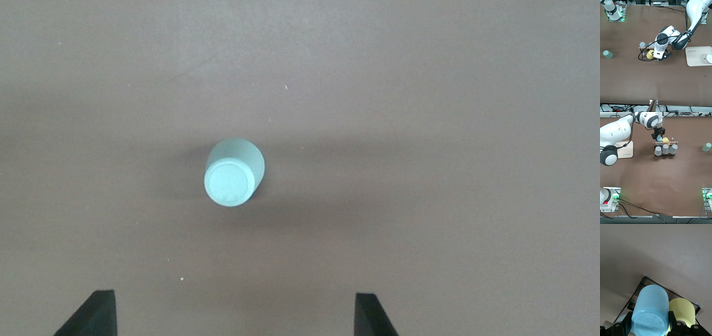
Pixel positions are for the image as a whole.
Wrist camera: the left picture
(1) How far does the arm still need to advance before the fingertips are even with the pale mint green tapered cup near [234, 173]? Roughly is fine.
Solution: 0.28 m.
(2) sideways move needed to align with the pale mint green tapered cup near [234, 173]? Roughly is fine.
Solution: 0.02 m left.
